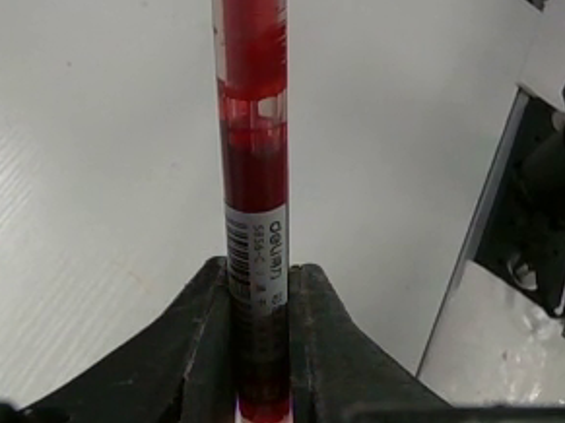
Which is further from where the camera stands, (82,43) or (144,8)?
(144,8)

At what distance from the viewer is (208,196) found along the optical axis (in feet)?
1.552

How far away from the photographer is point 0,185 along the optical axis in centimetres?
41.9

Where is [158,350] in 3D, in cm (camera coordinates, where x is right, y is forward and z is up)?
(-1.6, 9.8, -1.8)

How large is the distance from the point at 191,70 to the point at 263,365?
0.409 m

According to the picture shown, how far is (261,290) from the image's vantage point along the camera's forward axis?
0.413ft

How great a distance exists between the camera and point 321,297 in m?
0.119

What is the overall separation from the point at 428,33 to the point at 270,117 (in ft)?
1.870

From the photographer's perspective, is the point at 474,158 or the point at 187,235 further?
the point at 474,158

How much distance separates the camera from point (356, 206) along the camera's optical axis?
521mm

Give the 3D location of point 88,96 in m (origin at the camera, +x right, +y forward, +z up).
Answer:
(-0.121, 0.472, 0.072)

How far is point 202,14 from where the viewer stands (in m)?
0.548

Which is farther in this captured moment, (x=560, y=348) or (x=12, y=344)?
(x=560, y=348)

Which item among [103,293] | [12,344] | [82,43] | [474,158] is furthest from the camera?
[474,158]

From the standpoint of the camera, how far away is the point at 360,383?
8.6 centimetres

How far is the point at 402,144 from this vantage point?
56.9 centimetres

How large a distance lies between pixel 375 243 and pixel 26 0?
27.8 centimetres

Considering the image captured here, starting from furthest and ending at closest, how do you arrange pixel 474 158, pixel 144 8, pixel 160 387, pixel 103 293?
pixel 474 158, pixel 144 8, pixel 103 293, pixel 160 387

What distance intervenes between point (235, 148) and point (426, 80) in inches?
20.75

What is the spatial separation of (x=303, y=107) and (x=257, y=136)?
0.437 metres

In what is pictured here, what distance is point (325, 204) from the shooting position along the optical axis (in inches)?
20.10

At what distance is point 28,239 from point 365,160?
0.801 ft

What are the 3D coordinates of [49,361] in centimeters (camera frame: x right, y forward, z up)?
(-11.7, 38.5, -7.6)
